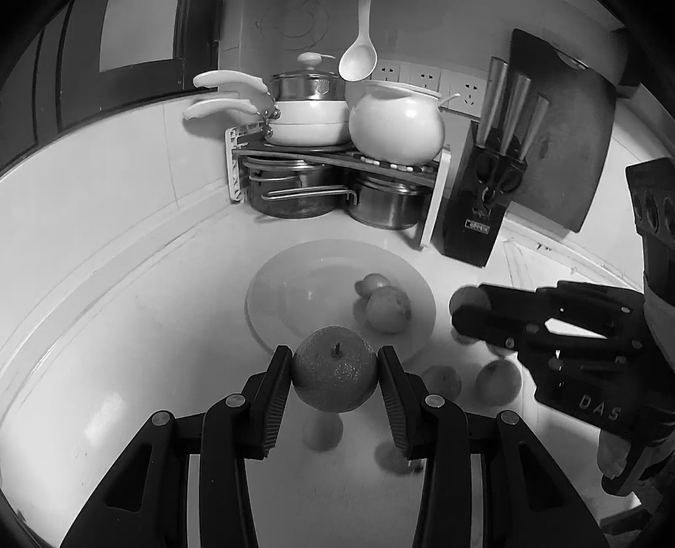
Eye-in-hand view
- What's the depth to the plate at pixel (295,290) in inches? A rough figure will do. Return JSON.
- {"estimate_in": 13}
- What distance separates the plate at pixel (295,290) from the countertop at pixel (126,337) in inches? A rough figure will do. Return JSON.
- {"estimate_in": 9}
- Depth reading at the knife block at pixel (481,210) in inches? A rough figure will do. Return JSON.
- {"estimate_in": 14}
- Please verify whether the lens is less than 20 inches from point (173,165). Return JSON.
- {"estimate": true}
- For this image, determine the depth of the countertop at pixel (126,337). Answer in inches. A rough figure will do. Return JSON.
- {"estimate_in": 9}
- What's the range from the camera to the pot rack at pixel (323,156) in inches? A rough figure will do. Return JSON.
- {"estimate_in": 15}
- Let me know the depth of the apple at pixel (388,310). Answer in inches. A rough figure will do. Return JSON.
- {"estimate_in": 10}
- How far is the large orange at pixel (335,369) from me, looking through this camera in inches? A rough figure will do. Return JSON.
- {"estimate_in": 4}
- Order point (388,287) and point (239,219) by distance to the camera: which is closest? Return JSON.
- {"estimate": "point (388,287)"}
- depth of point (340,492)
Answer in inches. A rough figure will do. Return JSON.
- {"estimate_in": 6}
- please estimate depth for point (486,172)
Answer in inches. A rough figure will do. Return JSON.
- {"estimate_in": 12}
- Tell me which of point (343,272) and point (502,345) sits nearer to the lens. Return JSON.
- {"estimate": "point (502,345)"}
